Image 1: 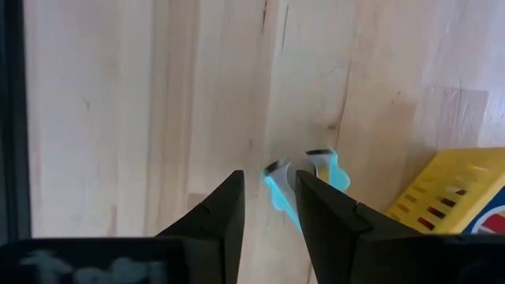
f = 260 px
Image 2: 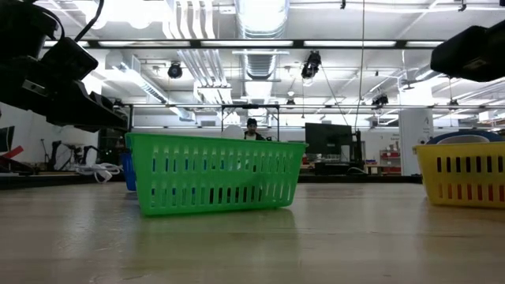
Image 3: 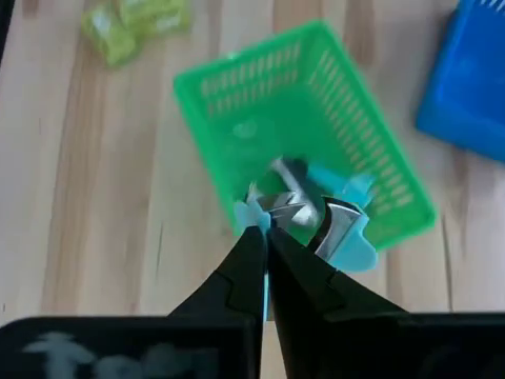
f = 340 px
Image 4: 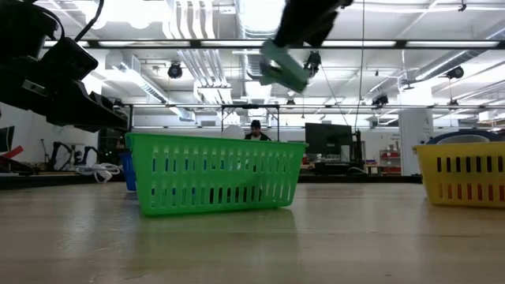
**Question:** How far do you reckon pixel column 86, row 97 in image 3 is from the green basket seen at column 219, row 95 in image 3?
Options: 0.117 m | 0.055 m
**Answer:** 0.117 m

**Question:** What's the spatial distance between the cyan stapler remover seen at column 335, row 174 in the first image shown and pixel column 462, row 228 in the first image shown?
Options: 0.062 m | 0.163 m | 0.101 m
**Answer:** 0.062 m

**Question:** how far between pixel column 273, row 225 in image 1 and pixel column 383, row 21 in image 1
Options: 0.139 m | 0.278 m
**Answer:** 0.139 m

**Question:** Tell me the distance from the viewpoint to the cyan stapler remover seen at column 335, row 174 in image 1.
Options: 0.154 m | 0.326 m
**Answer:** 0.154 m

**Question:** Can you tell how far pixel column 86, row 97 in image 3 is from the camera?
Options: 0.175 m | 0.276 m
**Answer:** 0.276 m

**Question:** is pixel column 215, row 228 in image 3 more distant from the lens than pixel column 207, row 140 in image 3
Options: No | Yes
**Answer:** Yes

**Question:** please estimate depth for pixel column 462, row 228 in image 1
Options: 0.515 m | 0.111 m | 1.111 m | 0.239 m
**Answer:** 0.111 m

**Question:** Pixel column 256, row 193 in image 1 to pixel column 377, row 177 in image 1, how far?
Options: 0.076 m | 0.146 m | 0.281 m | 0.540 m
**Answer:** 0.076 m

